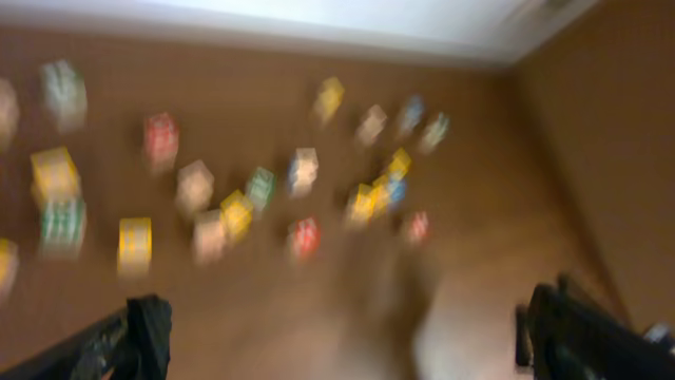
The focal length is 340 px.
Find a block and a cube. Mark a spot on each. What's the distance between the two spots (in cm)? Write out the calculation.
Block: at (61, 79), depth ≈ 42.1 cm
Cube: at (134, 252), depth ≈ 38.6 cm
Difference across the image ≈ 23.6 cm
Depth difference = 42.1 − 38.6 = 3.5 cm
Distance = √(difference across the image² + depth difference²) = √(23.6² + 3.5²) = 23.9 cm
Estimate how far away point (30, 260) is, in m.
0.348
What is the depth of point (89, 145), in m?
0.412
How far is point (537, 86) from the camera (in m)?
0.962
